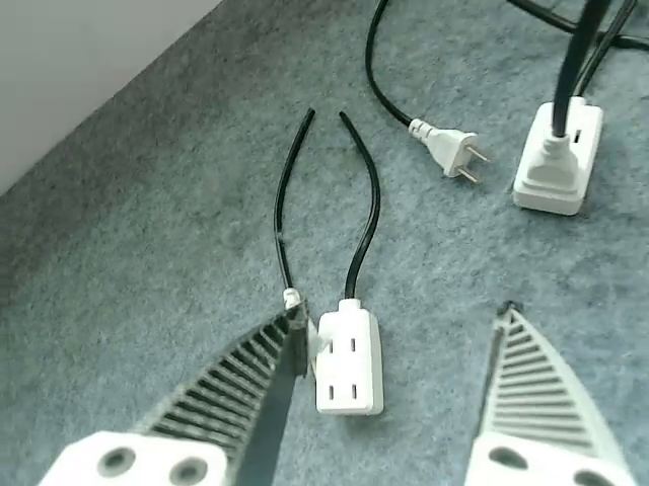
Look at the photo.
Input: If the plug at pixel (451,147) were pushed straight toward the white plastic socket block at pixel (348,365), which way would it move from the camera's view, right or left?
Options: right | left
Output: left
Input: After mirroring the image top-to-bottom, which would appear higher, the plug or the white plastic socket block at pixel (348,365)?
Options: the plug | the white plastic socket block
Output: the white plastic socket block
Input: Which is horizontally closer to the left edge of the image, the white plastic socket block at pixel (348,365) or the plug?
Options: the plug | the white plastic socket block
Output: the white plastic socket block
